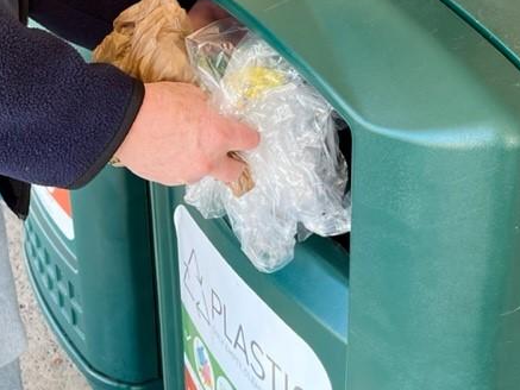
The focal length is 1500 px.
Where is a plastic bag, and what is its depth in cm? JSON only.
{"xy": [281, 152], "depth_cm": 149.9}
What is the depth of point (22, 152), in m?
1.421
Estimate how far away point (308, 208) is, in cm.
149.0
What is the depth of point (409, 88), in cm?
130.5
